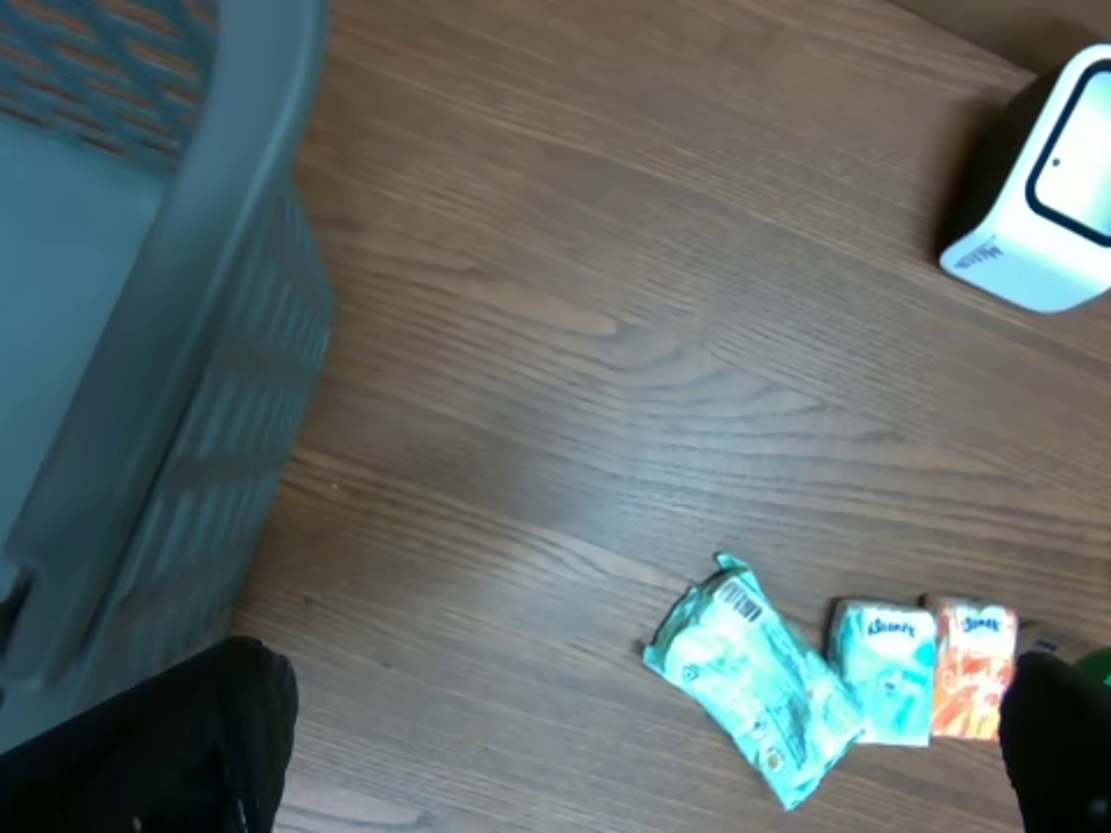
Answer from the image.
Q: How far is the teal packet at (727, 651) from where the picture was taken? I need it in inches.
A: 16.1 inches
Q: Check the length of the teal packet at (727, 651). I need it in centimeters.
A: 11.6 centimeters
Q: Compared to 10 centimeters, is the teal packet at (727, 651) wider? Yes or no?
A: No
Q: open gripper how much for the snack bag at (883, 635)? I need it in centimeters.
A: 5.4 centimeters
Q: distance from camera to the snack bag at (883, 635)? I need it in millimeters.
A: 420 millimeters
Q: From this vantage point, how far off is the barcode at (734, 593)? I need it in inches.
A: 16.2 inches
